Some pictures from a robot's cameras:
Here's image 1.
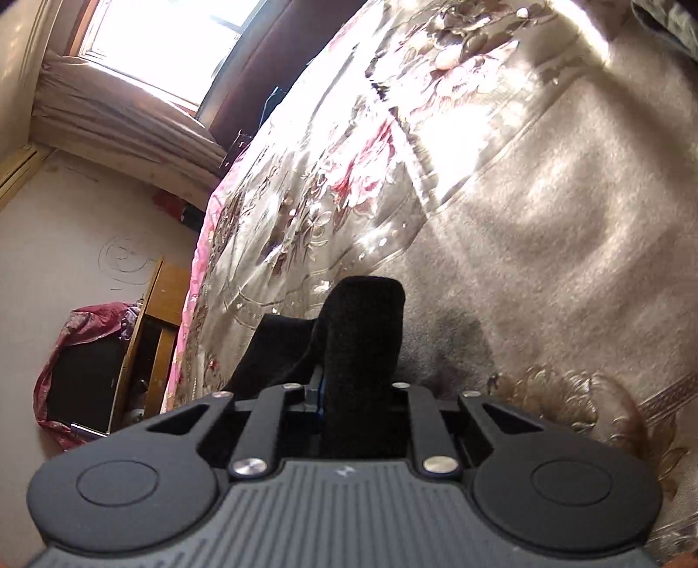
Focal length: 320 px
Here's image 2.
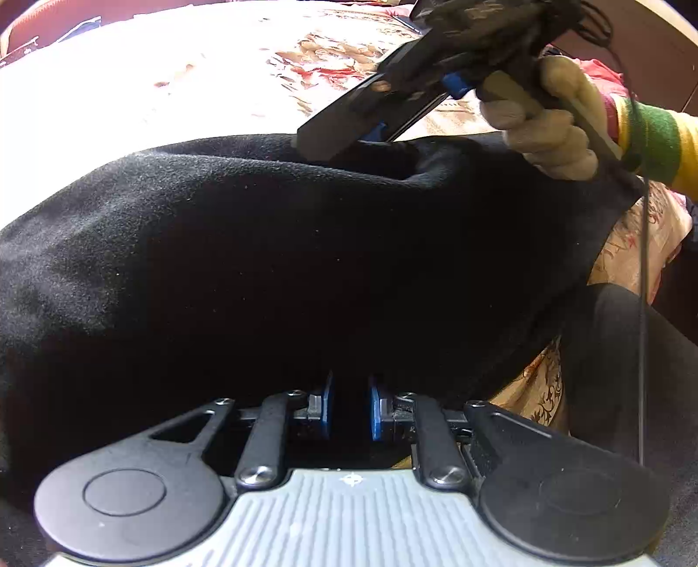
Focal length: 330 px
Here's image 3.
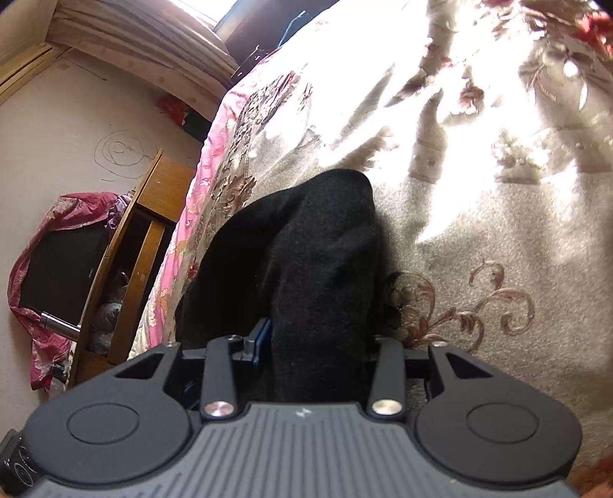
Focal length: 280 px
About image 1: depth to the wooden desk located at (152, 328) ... 1.263 meters
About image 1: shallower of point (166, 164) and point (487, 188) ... Point (487, 188)
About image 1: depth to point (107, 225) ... 1.778 meters
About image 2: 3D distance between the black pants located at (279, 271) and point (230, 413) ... 0.071 meters
